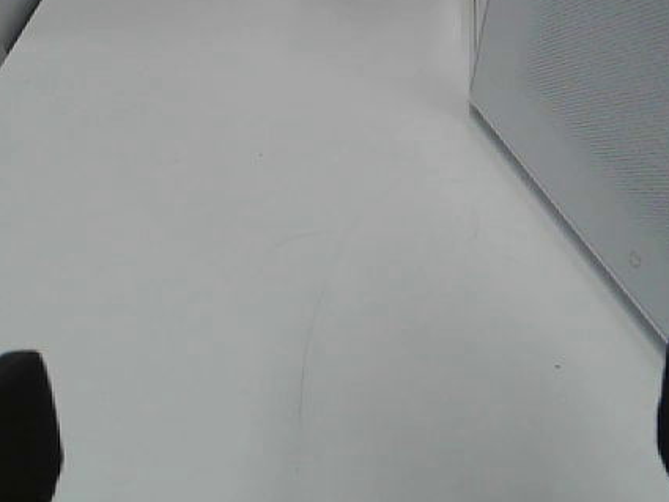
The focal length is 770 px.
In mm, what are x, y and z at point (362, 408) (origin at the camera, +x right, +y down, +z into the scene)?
(15, 80, 399)

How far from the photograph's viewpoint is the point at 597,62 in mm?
399

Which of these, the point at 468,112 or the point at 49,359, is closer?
the point at 49,359

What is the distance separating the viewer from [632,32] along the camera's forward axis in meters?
0.368

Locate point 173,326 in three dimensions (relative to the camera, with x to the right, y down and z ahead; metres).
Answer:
(-0.088, 0.041, 0.430)

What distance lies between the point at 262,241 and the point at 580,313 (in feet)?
0.625

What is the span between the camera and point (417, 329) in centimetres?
43.0

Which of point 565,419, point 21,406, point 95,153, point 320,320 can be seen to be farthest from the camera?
point 95,153

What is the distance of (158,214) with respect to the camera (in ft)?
1.585

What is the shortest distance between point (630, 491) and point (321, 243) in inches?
8.46

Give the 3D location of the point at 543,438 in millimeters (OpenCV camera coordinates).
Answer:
(105, 94, 389)

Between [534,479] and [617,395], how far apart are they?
6.9cm

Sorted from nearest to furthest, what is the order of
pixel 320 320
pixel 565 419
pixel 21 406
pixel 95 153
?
pixel 21 406, pixel 565 419, pixel 320 320, pixel 95 153

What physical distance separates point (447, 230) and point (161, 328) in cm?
18.0

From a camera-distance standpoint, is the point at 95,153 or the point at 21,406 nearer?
the point at 21,406

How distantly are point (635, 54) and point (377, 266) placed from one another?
182 millimetres

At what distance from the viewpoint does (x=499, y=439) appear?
38.9 centimetres

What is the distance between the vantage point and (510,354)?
42.1 centimetres

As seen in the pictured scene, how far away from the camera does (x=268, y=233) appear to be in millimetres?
474

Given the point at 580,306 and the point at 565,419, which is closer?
the point at 565,419

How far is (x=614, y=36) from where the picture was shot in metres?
0.380

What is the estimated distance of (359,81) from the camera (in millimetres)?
572
